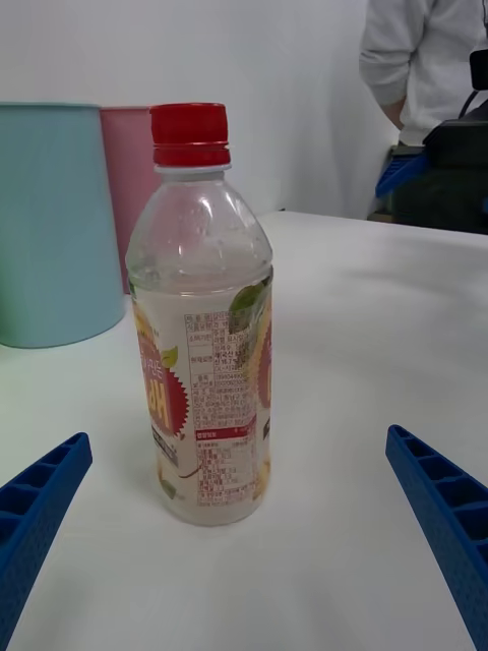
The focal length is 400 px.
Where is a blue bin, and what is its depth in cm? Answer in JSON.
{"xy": [55, 224], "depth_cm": 36.6}
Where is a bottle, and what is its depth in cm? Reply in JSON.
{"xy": [204, 327], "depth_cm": 16.9}
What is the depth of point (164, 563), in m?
0.20
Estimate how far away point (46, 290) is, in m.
0.39
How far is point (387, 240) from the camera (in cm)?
74.6
